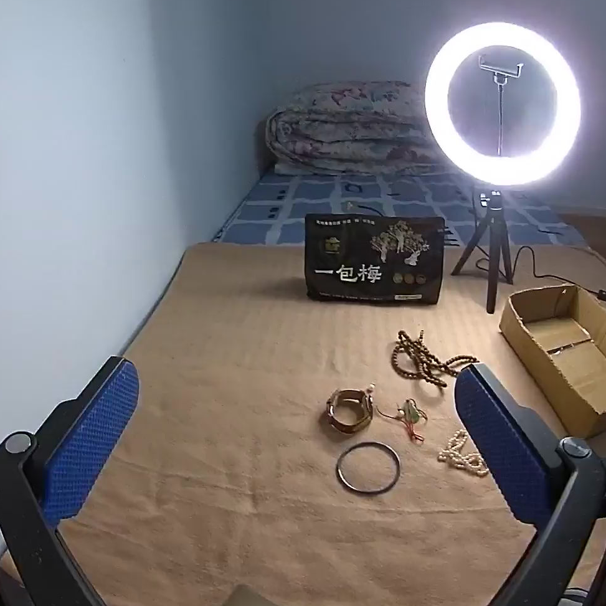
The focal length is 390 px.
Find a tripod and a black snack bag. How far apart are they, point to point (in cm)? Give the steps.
Tripod: at (494, 247), depth ≈ 60.1 cm
Black snack bag: at (375, 260), depth ≈ 63.7 cm
Offset in the image plane ≈ 21.0 cm
Depth offset = 63.7 − 60.1 = 3.6 cm
Straight-line distance = √(offset in the image plane² + depth offset²) = √(21.0² + 3.6²) = 21.3 cm
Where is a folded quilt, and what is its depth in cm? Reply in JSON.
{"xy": [345, 126], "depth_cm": 130.4}
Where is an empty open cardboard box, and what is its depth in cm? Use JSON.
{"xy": [581, 355], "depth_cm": 46.0}
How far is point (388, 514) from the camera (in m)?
0.318
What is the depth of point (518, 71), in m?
0.454
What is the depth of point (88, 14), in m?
0.425
